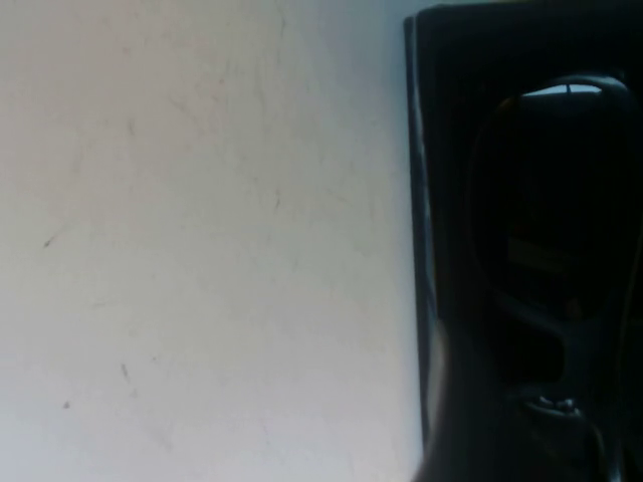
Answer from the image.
Operator: Could you estimate how far the case wall at column 419, row 201 is from the camera?
Robot: 6.9in
Operator: Point column 166, row 413 is how far from the camera?
Robot: 7.7in
Operator: what is distance of point column 241, row 251 to the camera
Robot: 7.3in
